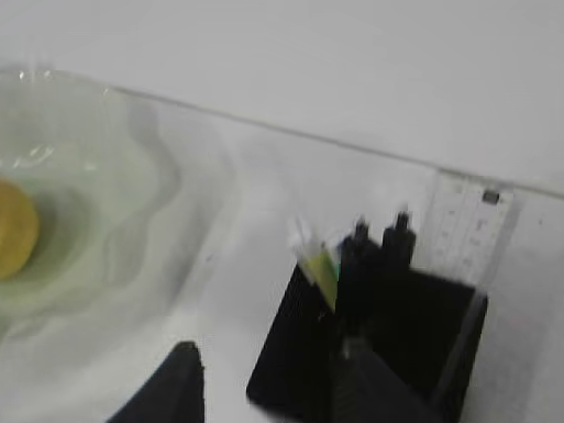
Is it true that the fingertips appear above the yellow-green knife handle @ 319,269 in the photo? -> no
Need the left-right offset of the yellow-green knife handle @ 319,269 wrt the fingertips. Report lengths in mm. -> 23 mm to the right
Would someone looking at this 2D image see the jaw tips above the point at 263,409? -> yes
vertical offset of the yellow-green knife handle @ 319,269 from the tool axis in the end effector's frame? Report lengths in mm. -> 23 mm down
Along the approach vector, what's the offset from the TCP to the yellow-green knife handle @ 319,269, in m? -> 0.086 m
